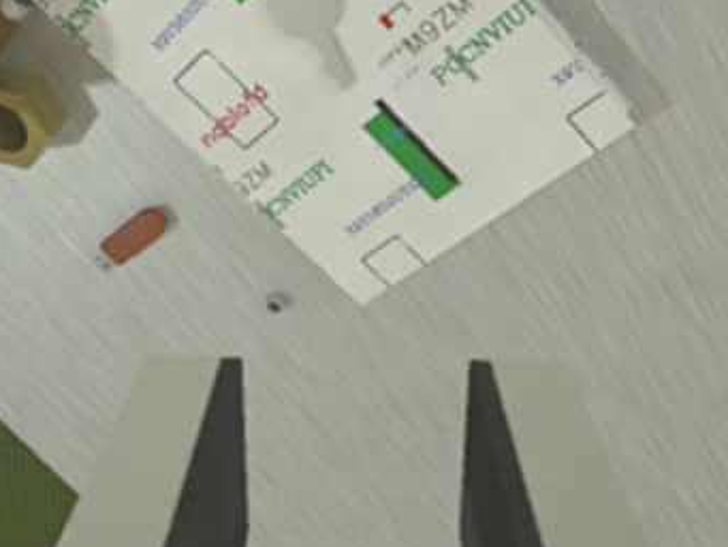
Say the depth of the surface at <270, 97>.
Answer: About 14.9 in.
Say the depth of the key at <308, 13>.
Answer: About 13.8 in.
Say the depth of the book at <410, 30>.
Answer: About 13.7 in.
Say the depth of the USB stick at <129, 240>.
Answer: About 17.7 in.
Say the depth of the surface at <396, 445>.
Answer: About 20.1 in.
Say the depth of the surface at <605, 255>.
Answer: About 16.2 in.
